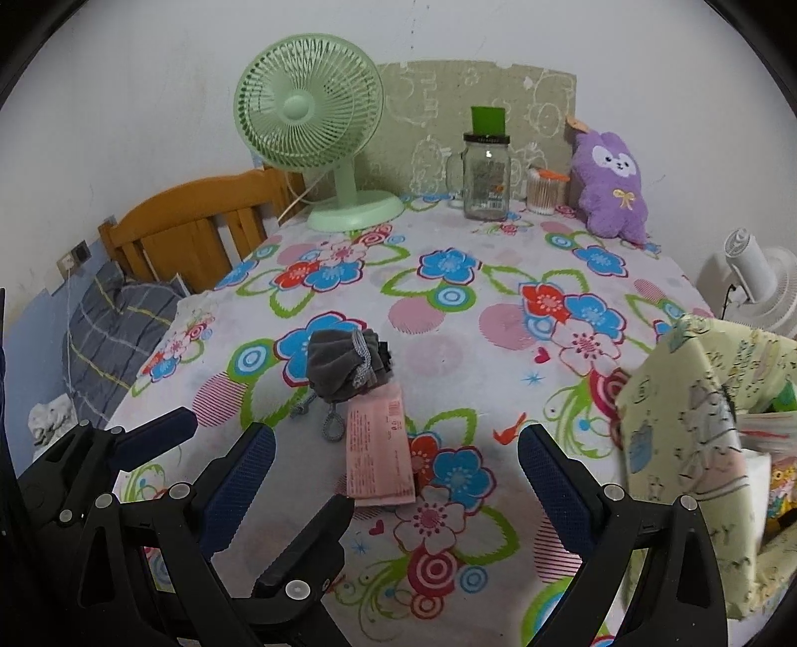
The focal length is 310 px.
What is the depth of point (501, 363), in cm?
23.3
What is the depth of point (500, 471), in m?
0.170
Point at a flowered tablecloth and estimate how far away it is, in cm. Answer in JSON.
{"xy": [503, 279], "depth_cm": 31.8}
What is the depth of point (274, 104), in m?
0.285
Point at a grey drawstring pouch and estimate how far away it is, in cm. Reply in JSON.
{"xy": [344, 366], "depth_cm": 20.4}
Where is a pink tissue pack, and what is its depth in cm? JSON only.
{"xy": [380, 451], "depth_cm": 17.9}
